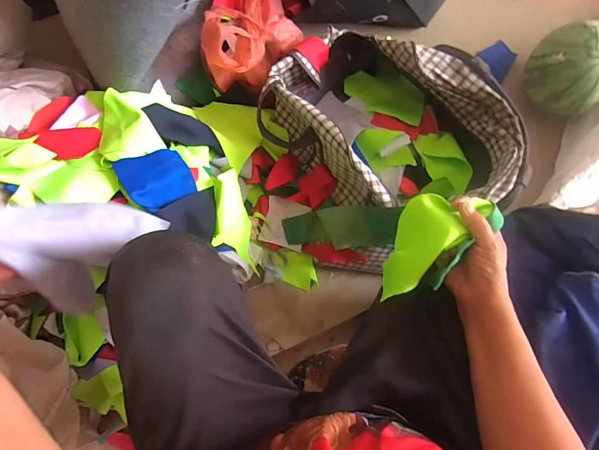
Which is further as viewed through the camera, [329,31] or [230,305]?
[329,31]

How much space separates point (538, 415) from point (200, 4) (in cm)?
81.4

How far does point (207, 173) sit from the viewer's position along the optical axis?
0.61 m

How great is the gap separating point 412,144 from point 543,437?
0.52 meters

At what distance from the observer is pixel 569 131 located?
79.3 cm

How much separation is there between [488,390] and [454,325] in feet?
0.24

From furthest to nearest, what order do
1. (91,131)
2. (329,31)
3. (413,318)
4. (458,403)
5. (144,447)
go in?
(329,31) → (91,131) → (413,318) → (458,403) → (144,447)

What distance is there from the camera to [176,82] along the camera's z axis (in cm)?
70.3

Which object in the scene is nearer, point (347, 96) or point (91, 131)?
point (91, 131)

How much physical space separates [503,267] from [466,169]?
13.45 inches

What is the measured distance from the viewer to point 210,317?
32.0 centimetres

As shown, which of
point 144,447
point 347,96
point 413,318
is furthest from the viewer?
point 347,96

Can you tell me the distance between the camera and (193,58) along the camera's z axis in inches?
28.15

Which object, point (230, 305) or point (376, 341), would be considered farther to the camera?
point (376, 341)

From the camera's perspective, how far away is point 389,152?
722 mm

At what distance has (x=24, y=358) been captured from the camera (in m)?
0.47

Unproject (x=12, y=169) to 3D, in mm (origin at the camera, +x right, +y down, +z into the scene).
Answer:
(-387, -75, 468)

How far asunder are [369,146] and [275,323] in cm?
40.1

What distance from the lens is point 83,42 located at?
52.0 centimetres

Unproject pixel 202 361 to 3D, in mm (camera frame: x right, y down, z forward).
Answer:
(-86, 120, 314)

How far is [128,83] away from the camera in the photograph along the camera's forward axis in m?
0.57

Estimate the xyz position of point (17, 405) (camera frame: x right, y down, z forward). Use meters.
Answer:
(-0.230, 0.147, 0.287)

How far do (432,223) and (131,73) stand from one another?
0.49 meters
